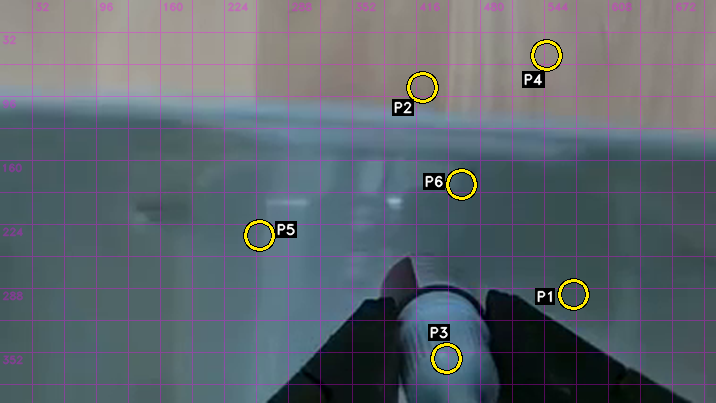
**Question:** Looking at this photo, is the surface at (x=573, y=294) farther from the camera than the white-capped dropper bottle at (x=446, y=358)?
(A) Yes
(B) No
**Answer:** A

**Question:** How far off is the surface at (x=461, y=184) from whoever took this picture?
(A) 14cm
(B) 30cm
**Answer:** A

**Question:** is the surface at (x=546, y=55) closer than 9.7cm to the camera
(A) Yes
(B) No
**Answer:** B

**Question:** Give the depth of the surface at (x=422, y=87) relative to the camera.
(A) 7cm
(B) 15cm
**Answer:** B

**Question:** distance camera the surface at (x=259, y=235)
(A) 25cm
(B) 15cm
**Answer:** B

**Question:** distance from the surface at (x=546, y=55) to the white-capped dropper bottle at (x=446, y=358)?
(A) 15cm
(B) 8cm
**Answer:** B

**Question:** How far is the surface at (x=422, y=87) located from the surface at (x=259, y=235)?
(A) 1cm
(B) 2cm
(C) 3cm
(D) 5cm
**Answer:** D

